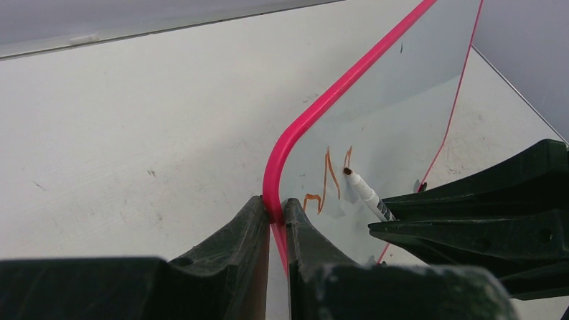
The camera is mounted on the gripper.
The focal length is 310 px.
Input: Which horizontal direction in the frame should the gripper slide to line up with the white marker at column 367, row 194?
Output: right
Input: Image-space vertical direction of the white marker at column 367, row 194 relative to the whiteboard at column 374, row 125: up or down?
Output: down
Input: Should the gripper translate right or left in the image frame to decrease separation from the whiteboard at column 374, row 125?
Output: right
